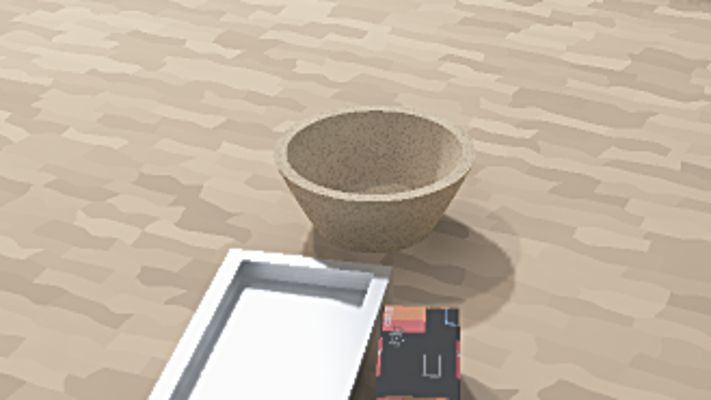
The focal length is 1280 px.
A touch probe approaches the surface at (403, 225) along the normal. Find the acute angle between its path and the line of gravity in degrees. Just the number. 64
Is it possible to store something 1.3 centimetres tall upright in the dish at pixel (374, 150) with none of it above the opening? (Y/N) Y
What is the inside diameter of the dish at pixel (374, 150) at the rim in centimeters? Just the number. 7.1
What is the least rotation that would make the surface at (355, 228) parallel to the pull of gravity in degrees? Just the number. 26
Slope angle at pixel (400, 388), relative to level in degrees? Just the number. 0
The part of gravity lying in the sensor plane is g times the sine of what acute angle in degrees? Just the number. 60
